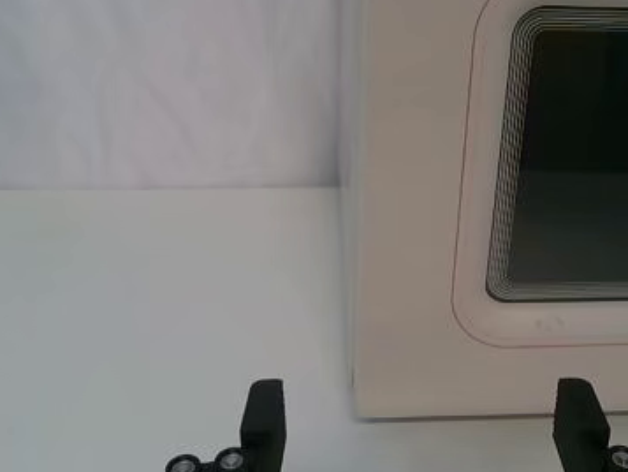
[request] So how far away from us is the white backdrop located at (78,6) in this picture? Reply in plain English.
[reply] It's about 0.504 m away.
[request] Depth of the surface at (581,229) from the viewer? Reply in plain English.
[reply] The surface at (581,229) sits about 0.278 m away.
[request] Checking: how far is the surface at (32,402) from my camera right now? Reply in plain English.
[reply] About 0.369 m.
